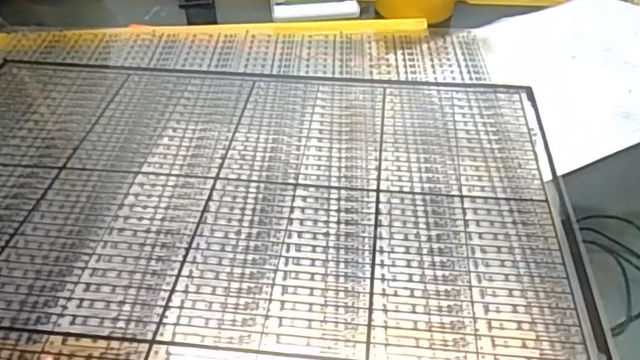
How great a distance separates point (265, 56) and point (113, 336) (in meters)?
0.317

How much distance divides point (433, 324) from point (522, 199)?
129 mm

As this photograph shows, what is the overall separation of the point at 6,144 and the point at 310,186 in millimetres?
259

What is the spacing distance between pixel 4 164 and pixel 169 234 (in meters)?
0.167

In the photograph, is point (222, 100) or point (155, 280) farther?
point (222, 100)

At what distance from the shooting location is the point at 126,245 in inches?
14.12

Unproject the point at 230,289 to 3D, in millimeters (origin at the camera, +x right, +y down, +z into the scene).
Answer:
(-55, 68, 331)

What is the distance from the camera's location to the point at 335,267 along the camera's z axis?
1.119ft

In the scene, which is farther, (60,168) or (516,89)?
(516,89)

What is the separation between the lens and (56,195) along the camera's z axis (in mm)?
398

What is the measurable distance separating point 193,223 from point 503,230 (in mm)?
214

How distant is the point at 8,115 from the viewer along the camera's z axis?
0.475 m

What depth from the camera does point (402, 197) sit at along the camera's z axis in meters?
0.387

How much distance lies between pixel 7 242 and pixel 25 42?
29.8 cm

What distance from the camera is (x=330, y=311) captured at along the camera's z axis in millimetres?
317

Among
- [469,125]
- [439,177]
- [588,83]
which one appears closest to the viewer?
[439,177]

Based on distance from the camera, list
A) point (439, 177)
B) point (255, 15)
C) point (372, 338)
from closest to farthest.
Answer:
1. point (372, 338)
2. point (439, 177)
3. point (255, 15)

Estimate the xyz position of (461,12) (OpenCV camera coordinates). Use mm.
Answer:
(169, -200, 624)

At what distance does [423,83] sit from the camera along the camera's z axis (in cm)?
49.6

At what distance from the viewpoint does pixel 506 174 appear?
40.2 cm

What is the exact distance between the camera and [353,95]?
482 millimetres

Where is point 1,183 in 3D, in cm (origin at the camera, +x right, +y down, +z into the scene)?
(-24.1, 0.3, 41.0)

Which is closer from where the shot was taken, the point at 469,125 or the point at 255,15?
the point at 469,125
